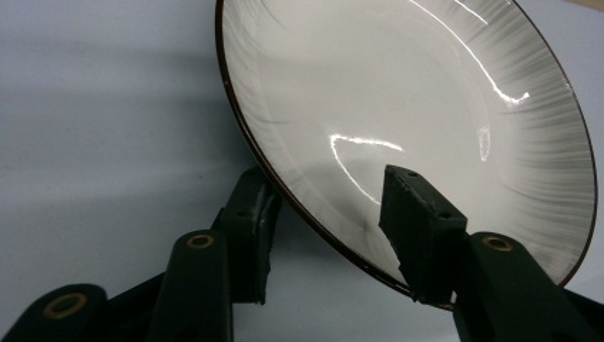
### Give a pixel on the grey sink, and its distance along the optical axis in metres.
not in the image

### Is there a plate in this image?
yes

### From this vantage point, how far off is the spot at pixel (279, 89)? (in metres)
0.132 metres

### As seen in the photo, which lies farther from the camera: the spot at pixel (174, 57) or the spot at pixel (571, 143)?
the spot at pixel (571, 143)

